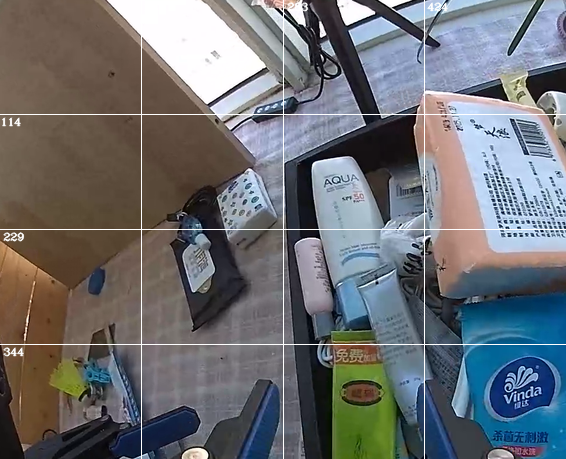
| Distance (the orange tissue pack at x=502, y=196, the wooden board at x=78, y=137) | 17.0 in |
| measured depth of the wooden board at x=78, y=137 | 14.9 in |
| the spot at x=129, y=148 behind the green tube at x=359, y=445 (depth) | 8.6 in |
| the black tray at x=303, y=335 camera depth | 9.1 in |
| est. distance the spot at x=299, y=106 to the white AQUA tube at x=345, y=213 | 9.5 in |
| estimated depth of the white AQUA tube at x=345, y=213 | 9.3 in |
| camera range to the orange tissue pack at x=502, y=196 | 5.3 in |
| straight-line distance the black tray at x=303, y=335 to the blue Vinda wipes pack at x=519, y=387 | 5.5 in |
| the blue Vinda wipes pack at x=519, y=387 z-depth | 5.1 in |
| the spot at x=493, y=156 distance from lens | 5.8 in |
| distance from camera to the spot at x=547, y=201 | 5.2 in |
